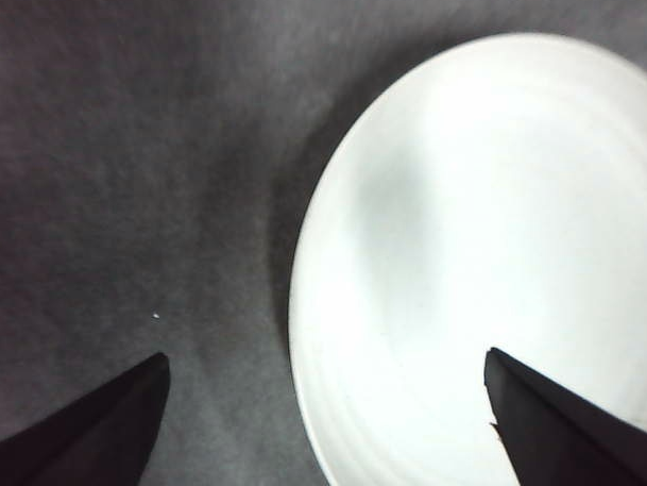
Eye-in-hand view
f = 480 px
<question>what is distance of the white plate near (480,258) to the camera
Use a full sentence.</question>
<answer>The distance between the camera and the white plate near (480,258) comes out to 194 mm.</answer>
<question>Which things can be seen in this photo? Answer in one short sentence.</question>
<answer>A white plate on a dark grey surface and two black gripper fingers are in view.</answer>
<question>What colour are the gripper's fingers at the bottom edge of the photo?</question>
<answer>Black</answer>
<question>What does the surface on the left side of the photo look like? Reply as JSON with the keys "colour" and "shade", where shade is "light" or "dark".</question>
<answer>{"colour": "grey", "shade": "dark"}</answer>
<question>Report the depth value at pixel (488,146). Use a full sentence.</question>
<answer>From the viewpoint of this photo, pixel (488,146) is 194 mm away.</answer>
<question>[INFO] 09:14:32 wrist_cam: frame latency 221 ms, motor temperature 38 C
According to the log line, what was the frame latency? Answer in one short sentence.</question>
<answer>The frame latency was 221 ms.</answer>
